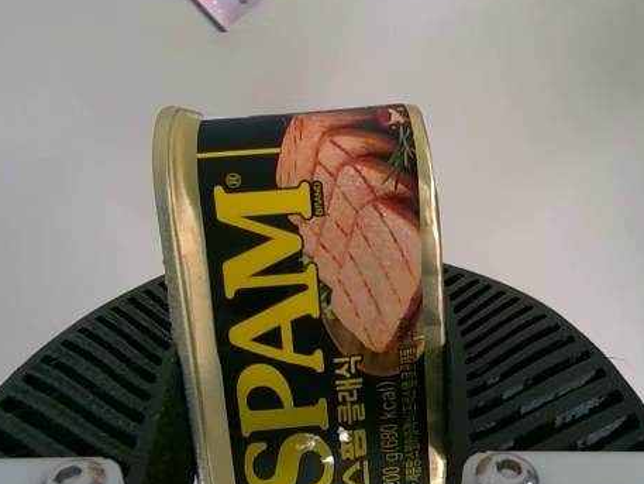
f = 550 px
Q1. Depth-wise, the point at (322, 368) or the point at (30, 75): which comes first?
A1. the point at (322, 368)

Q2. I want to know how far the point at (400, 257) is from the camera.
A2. 95 mm

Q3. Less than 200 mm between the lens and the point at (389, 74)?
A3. no

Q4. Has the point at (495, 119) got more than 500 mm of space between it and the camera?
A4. no

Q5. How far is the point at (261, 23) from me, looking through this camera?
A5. 319 mm

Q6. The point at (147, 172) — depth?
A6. 307 mm

